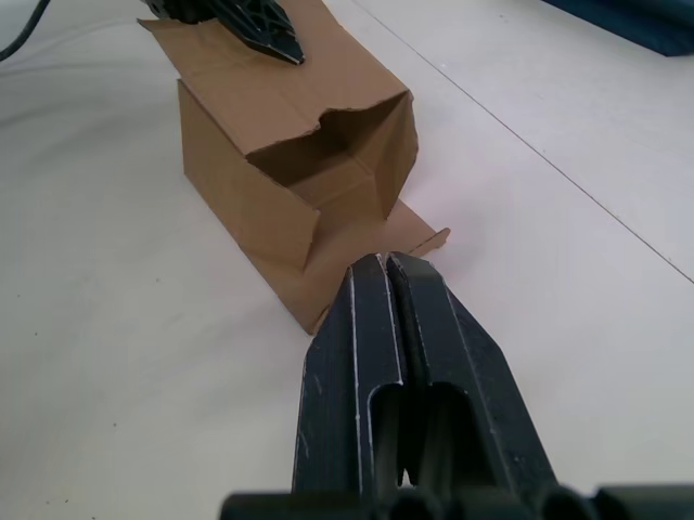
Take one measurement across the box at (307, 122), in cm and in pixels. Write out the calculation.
True size ≈ 13.3 cm
Edges: (200, 194), (386, 70)
Apparent size = √((386 − 200)² + (194 − 70)²) = 224 px
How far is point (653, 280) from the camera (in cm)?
27.0
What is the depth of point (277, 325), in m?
0.222
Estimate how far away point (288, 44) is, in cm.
23.7
